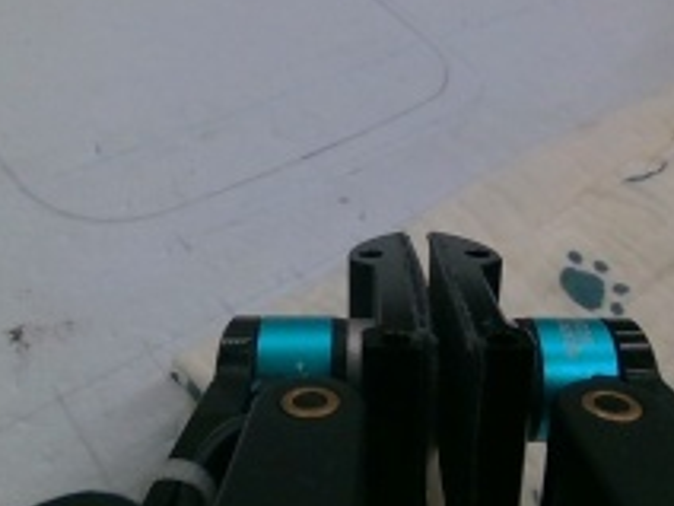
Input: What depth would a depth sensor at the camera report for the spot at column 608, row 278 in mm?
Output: 154 millimeters
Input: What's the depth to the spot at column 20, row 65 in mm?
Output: 200 millimeters
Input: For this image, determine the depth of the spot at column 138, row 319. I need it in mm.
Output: 151 millimeters
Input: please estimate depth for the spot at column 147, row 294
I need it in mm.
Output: 156 millimeters
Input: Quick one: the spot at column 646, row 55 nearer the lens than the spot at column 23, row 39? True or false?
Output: False
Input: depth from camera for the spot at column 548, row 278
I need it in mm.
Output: 150 millimeters
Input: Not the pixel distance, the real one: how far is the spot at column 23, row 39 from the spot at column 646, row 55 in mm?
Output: 222 millimeters
